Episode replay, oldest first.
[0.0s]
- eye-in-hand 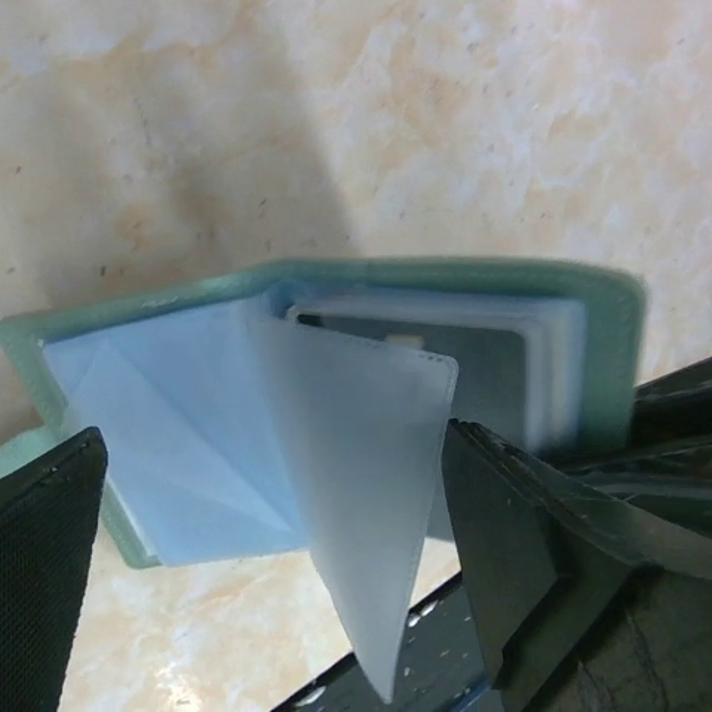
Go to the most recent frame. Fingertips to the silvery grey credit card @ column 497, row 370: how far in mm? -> 50
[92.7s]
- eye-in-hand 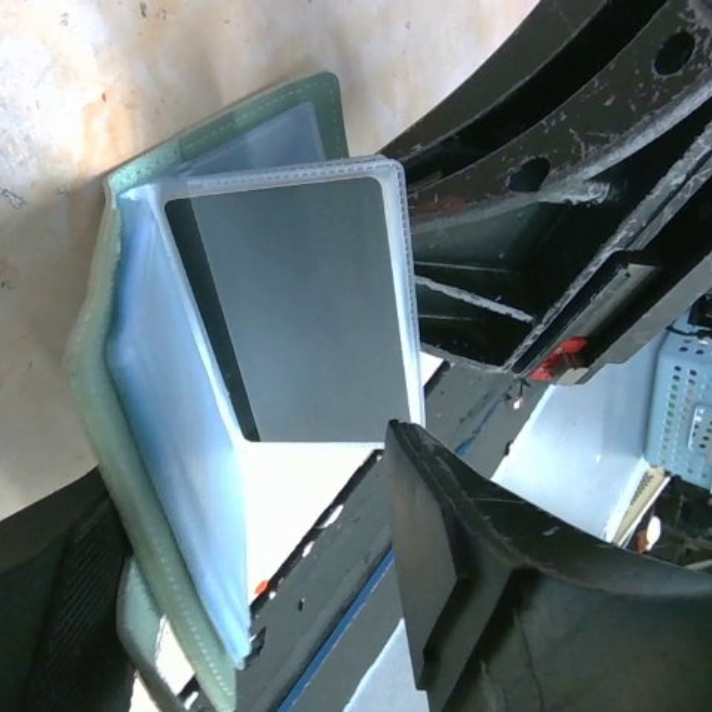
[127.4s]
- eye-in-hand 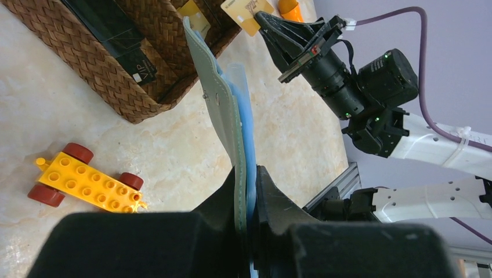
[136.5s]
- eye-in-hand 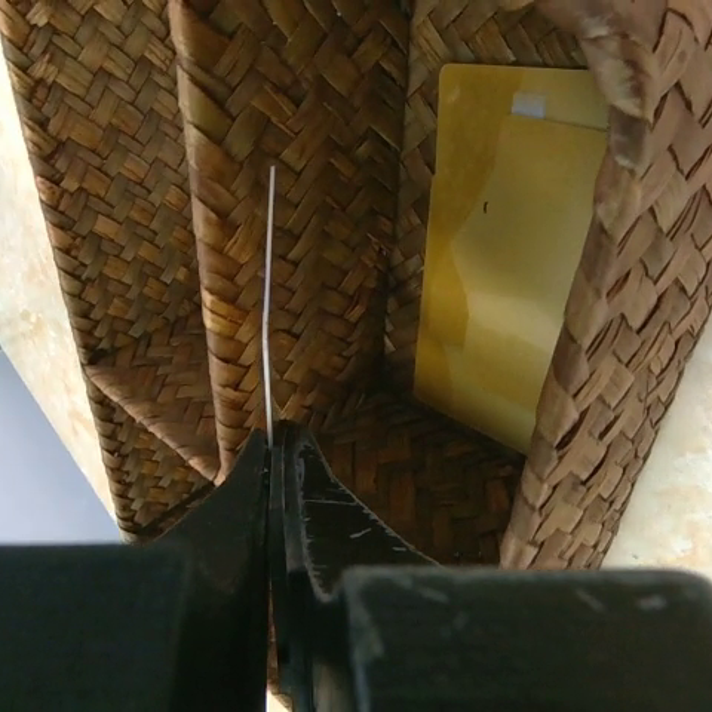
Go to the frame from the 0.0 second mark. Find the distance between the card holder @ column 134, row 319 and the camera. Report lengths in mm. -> 162
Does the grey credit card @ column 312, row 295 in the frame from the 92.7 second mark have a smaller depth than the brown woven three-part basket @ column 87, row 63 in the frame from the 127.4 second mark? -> yes
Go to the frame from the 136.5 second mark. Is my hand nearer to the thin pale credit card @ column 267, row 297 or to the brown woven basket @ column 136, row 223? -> thin pale credit card
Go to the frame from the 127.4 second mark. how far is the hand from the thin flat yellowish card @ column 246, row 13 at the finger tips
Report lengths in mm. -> 259
